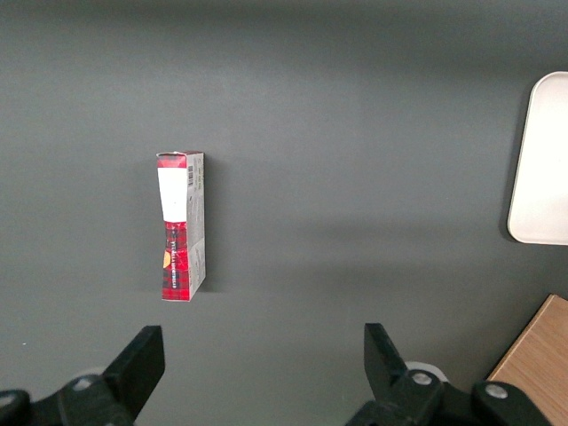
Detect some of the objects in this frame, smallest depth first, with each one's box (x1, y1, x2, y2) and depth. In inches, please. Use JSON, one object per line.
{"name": "red and white box", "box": [157, 151, 206, 301], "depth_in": 16.7}
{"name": "white tray", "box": [509, 72, 568, 245], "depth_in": 21.1}
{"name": "brown wooden board", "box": [488, 295, 568, 425], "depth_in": 21.1}

